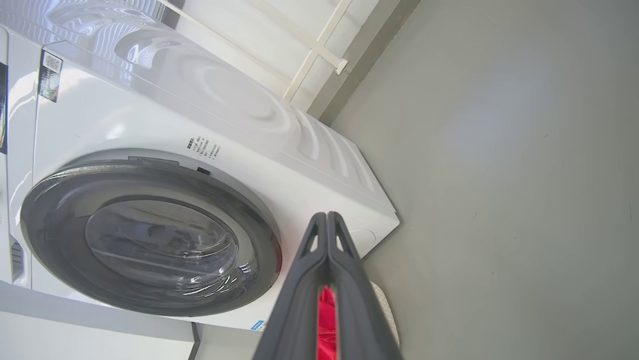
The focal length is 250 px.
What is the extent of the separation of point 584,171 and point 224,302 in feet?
2.315

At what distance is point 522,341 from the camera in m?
0.301

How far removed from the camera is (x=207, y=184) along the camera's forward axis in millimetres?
381

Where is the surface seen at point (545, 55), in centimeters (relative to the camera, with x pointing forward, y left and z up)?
(42.7, -41.2, 22.4)

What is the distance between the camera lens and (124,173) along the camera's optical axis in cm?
34.2

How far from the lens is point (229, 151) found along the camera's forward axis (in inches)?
15.32

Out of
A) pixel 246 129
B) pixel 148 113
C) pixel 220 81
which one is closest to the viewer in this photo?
pixel 148 113

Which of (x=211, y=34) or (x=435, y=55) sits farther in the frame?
(x=211, y=34)

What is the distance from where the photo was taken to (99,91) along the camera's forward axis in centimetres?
31.8

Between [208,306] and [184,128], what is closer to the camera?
[184,128]

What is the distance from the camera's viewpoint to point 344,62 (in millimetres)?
1012

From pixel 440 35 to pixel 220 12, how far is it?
2.561 feet

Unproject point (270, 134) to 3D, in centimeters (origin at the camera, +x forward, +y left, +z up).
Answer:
(49.0, 9.7, 8.9)

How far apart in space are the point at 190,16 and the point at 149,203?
81.6 centimetres

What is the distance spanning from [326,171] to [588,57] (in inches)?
18.64

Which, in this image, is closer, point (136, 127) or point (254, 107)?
point (136, 127)

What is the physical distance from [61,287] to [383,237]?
2.360ft

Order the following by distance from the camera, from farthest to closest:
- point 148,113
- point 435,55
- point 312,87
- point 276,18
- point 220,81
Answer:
1. point 312,87
2. point 276,18
3. point 435,55
4. point 220,81
5. point 148,113

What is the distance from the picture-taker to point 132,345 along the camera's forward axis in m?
1.284

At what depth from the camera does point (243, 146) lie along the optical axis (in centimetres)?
39.7

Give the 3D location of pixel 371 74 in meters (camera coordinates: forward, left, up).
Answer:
(0.991, -0.212, 0.424)

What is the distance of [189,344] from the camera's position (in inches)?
54.50

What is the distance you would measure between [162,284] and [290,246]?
32.6 cm
